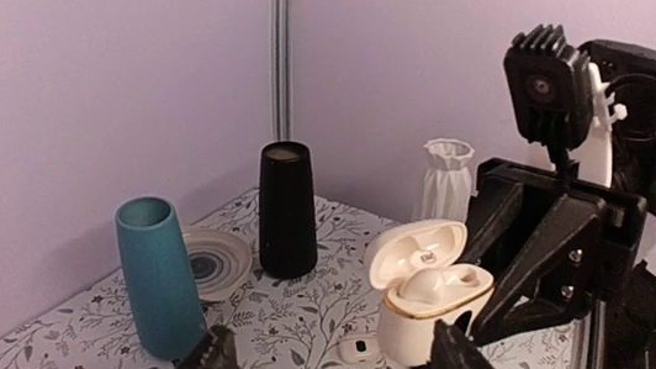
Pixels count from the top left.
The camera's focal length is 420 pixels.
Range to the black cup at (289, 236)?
As far as I can tell, the black cup at (289, 236) is 62.6 centimeters from the camera.
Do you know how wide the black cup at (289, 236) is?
The black cup at (289, 236) is roughly 8.3 centimeters across.
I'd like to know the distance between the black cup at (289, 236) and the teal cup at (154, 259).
The 3D distance between the black cup at (289, 236) and the teal cup at (154, 259) comes to 24.3 centimeters.
